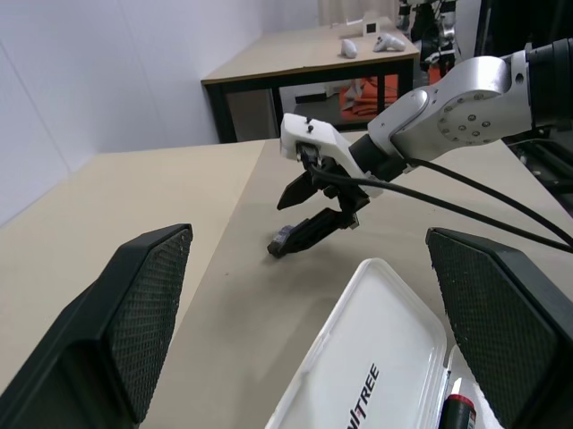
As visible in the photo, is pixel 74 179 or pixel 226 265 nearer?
pixel 226 265

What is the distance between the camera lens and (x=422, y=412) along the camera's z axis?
0.232 metres

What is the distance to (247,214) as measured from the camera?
0.471 m

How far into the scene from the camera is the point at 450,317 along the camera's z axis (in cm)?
9.0

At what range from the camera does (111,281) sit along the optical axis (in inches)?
2.56

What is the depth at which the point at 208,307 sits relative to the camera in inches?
13.70

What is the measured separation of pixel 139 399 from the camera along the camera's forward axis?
2.65 inches

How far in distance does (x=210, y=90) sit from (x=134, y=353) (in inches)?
44.28

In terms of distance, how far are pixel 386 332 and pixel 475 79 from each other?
19.3 centimetres

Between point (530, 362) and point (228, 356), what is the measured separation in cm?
27.5

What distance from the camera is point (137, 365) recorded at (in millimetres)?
66

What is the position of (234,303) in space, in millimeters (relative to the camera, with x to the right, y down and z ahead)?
(-51, 86, 347)

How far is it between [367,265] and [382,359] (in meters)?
0.062

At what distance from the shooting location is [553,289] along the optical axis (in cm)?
6.4

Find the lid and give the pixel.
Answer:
(375, 357)

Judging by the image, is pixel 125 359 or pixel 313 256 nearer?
pixel 125 359

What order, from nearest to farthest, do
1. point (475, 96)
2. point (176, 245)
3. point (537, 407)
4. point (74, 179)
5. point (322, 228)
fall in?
point (537, 407) → point (176, 245) → point (475, 96) → point (322, 228) → point (74, 179)

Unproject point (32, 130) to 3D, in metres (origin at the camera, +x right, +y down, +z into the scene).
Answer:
(-0.461, -0.157, 0.630)
